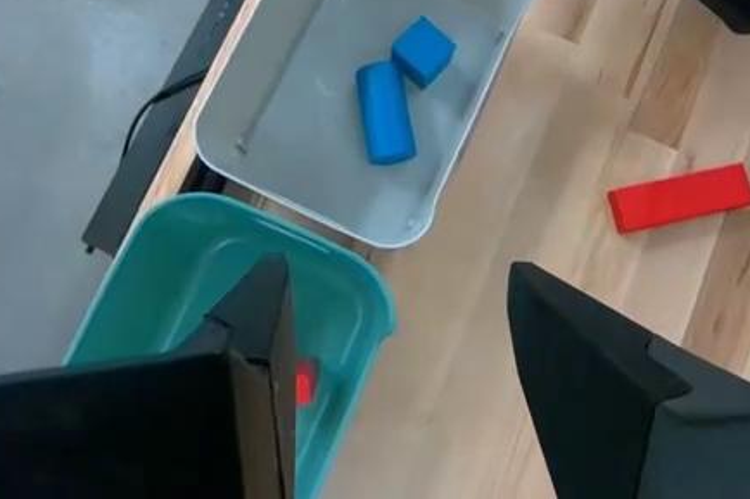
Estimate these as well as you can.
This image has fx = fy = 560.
* **the blue cube at (424, 47) breadth:** 3.5 cm
* **distance from camera to the teal bin:** 34.9 cm
* **the red block at (655, 204) len:** 9.2 cm
